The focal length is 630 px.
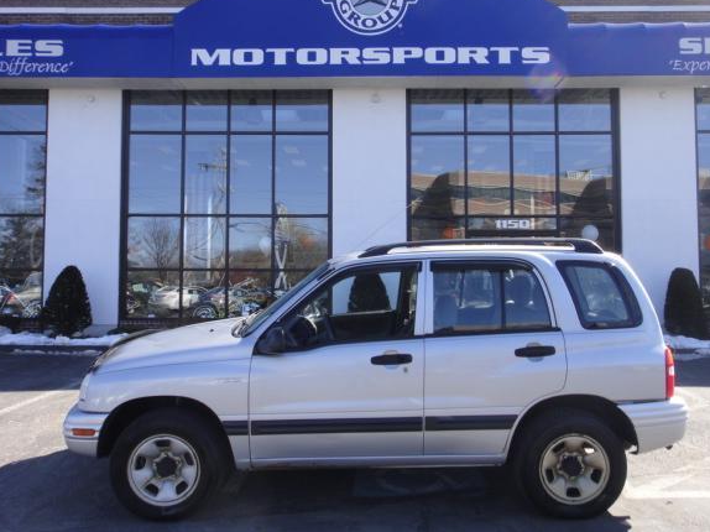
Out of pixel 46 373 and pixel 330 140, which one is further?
pixel 330 140

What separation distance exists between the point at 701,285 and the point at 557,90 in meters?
5.05

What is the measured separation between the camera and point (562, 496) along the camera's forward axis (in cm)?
416

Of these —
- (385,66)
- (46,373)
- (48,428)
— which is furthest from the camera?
(385,66)

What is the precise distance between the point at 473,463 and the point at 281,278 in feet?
30.7

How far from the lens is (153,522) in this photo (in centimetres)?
420

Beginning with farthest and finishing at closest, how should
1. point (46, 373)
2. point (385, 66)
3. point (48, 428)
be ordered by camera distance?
point (385, 66), point (46, 373), point (48, 428)

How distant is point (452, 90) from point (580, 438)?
34.4 ft

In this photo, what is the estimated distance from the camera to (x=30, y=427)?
21.4ft

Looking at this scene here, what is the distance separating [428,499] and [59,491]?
2.78 metres

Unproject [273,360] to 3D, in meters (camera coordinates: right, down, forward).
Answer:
(-0.54, 0.63, 4.21)

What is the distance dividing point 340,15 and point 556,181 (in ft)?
18.3

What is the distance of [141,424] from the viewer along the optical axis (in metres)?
4.19

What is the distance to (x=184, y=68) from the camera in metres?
12.3

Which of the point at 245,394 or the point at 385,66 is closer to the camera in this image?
the point at 245,394

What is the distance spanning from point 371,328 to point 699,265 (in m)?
10.8

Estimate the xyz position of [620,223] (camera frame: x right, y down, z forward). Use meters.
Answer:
(5.54, -0.89, 13.06)

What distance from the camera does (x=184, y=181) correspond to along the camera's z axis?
535 inches

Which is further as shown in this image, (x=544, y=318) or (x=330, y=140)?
(x=330, y=140)

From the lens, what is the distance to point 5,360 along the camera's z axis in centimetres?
1064

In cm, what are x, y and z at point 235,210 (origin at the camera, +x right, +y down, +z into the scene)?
(-254, -117, 1346)

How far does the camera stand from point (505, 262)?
4.43 metres

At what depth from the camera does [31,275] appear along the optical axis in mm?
13518
